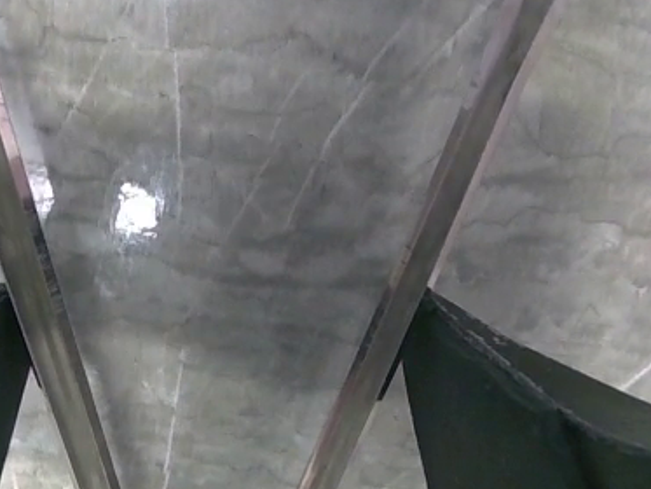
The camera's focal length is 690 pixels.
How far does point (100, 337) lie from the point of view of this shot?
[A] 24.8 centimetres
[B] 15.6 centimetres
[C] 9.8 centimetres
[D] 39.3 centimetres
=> B
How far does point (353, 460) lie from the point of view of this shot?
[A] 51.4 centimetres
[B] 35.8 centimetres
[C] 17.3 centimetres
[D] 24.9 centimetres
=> C
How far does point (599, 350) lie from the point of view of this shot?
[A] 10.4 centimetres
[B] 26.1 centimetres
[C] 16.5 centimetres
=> C
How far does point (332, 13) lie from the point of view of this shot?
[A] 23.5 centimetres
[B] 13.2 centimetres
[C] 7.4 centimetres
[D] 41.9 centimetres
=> B
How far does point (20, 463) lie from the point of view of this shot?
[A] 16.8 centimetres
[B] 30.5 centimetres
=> A
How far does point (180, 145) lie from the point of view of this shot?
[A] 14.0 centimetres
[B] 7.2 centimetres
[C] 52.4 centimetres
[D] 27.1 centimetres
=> A
